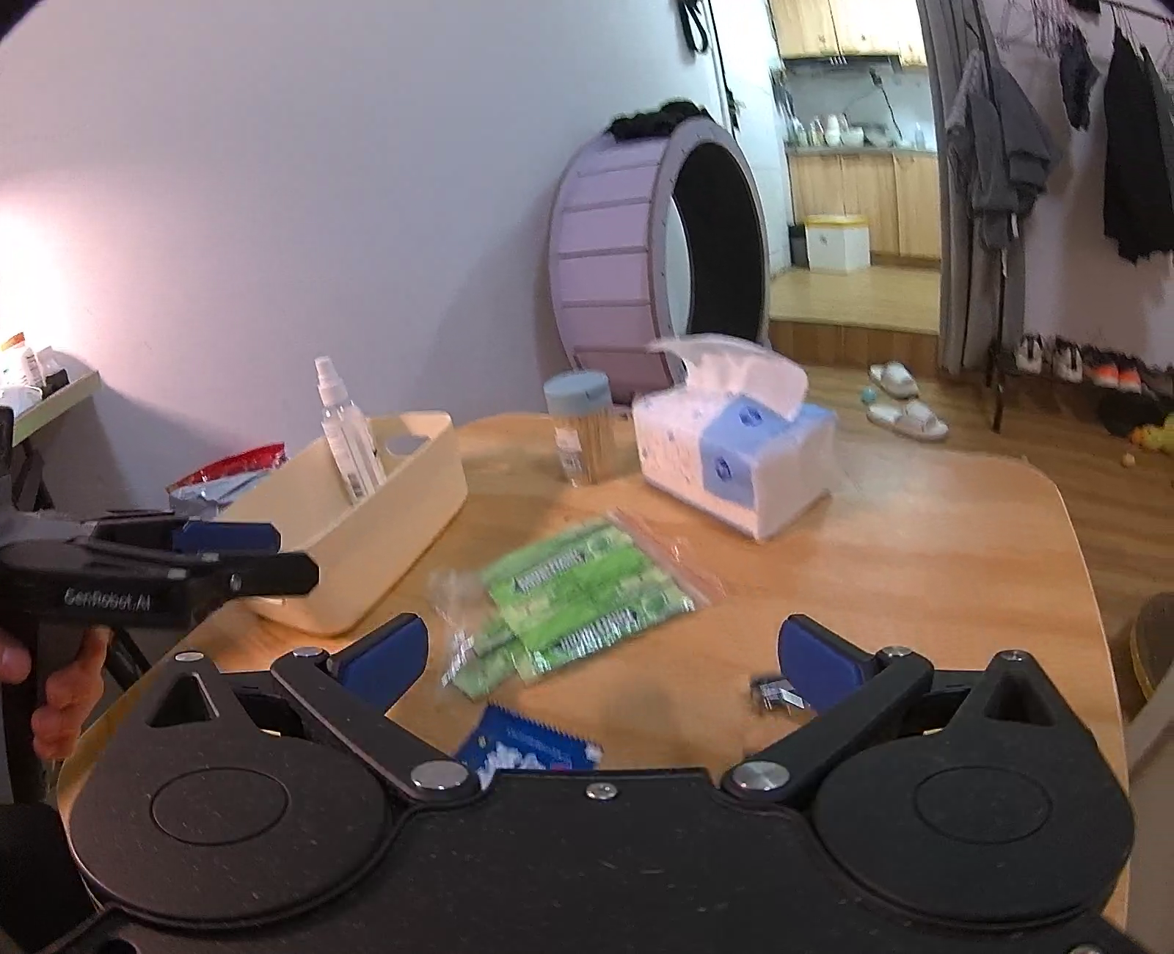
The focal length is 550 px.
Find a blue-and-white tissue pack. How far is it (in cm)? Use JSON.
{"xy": [735, 442], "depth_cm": 29.6}
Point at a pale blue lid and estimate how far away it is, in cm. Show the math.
Pixel: (572, 392)
Edge pixels: (546, 397), (609, 389)
Span in the image = √((609 - 546)² + (397 - 389)²) = 64 px
Physical span ≈ 4.4 cm
Distance from the camera = focal length × physical span / span in the image = 550 × 4.4 / 64 = 37.8 cm
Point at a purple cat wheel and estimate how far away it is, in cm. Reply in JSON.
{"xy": [609, 223], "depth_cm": 97.6}
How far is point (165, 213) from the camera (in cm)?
52.3
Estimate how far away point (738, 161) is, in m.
1.162
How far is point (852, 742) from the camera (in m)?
0.062
